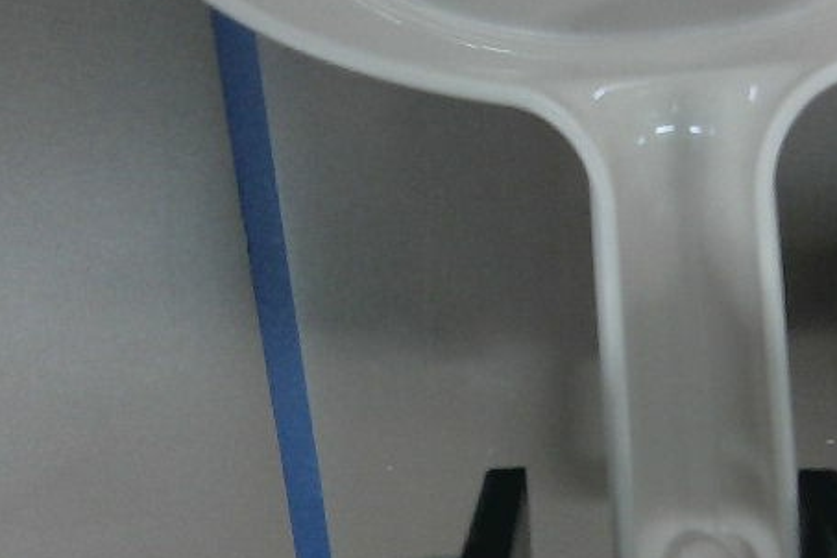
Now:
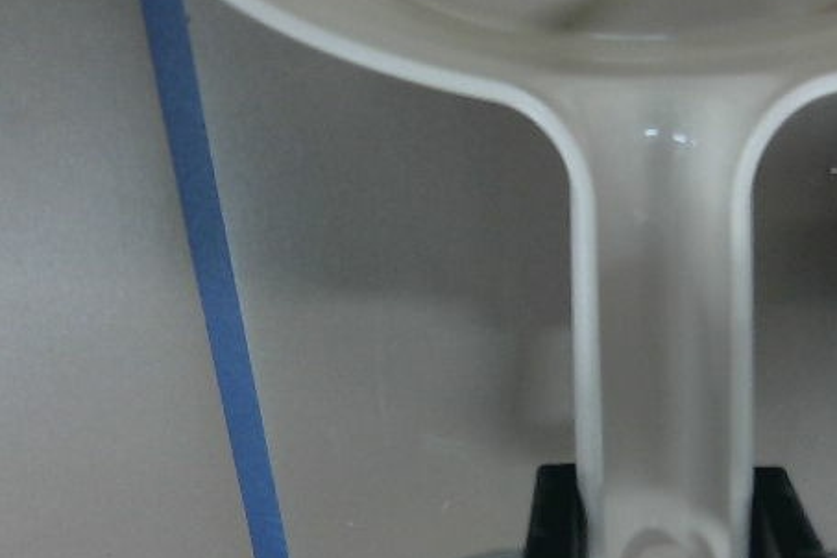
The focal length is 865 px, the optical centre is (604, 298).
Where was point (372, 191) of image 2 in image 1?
[423, 107]
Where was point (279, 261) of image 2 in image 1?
[325, 181]
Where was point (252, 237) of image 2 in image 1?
[297, 155]
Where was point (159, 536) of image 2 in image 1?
[190, 478]
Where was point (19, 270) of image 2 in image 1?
[59, 188]
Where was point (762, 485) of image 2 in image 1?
on the gripper
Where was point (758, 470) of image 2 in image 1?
on the gripper
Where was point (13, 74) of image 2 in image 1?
out of view
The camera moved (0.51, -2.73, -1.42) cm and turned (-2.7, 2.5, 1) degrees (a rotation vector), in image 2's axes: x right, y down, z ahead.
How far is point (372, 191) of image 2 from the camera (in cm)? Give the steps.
Match in image 1: (423, 107)
Lens distortion: small
With the camera's turn undone = (423, 107) rotated by (2.7, -2.5, -1) degrees = (377, 65)
Disparity in y = 65 - 191 = -126 px
Pixels from centre = 65 - 298 = -233 px
Depth = (focal length · move down - pixels from centre · move ahead) / disparity = (865 · (-2.73) - (-233) · (-1.42)) / (-126) = (-2361.45 - 330.86) / (-126) = -2692.31 / (-126) = 21.4 cm
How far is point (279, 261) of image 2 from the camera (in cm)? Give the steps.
Match in image 1: (325, 181)
Lens distortion: small
With the camera's turn undone = (325, 181) rotated by (2.7, -2.5, -1) degrees = (278, 142)
Disparity in y = 142 - 261 = -119 px
Pixels from centre = 142 - 298 = -156 px
Depth = (focal length · move down - pixels from centre · move ahead) / disparity = (865 · (-2.73) - (-156) · (-1.42)) / (-119) = (-2361.45 - 221.52) / (-119) = -2582.97 / (-119) = 21.7 cm
